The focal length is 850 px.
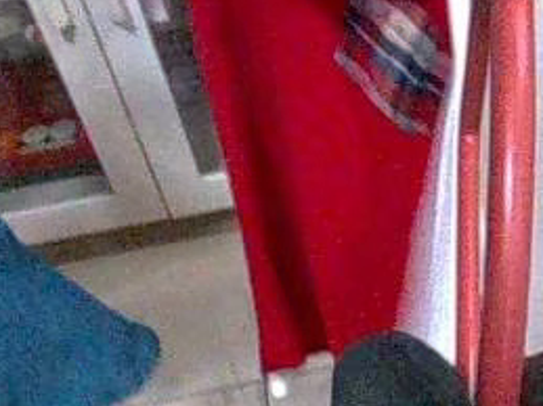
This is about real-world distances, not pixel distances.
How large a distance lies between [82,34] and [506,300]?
1.048 meters

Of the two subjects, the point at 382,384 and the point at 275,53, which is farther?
the point at 275,53

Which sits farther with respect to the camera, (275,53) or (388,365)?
(275,53)

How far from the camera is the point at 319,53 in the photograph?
0.540 metres

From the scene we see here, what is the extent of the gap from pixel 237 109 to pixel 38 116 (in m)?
0.737

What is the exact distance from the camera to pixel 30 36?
112.6 cm

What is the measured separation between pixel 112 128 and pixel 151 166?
75mm

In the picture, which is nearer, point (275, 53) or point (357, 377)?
point (357, 377)

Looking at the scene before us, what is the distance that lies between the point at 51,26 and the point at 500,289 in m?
1.047

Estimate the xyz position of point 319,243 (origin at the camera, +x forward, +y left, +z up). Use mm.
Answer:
(628, -36, -30)

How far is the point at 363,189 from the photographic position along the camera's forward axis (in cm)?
58.3

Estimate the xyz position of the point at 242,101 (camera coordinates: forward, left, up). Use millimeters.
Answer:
(611, 18, 69)

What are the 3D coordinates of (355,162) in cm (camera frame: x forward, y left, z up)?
(57.4, -5.7, 2.7)

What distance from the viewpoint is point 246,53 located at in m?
0.574

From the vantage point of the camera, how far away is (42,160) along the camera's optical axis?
4.347ft

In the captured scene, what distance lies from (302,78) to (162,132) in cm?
64.2

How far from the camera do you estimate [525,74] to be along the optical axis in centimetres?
8.2

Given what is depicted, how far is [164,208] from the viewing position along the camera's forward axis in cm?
125.4

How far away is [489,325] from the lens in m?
0.081

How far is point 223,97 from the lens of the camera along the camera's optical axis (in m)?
0.615
